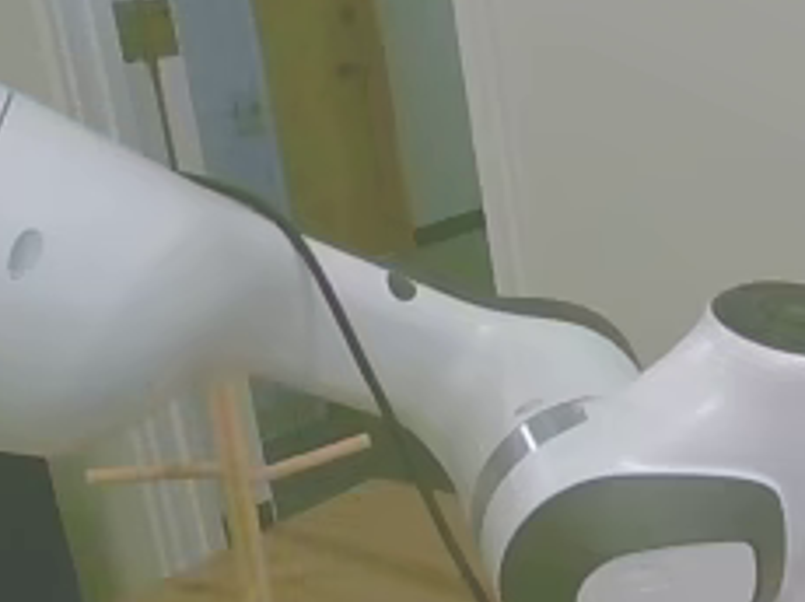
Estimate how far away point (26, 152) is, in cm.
39.8
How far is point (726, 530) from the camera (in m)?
0.498
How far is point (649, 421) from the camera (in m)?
0.508
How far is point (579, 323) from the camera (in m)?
0.606
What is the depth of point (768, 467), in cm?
51.3
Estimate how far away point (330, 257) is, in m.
0.547
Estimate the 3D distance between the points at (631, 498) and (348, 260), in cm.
15.4
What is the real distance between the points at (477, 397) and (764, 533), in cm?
13.6
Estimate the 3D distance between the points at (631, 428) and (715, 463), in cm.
3.3
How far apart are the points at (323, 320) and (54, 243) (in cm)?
16.3
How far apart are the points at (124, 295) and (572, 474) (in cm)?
17.2
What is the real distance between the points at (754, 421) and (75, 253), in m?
0.243
